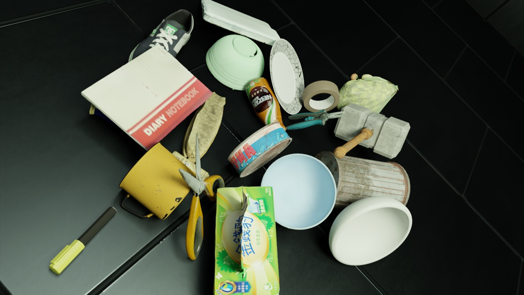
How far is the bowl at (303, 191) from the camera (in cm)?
77.0
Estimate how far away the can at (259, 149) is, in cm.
76.0
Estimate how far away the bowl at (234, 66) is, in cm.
91.9
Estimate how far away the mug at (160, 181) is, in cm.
63.9
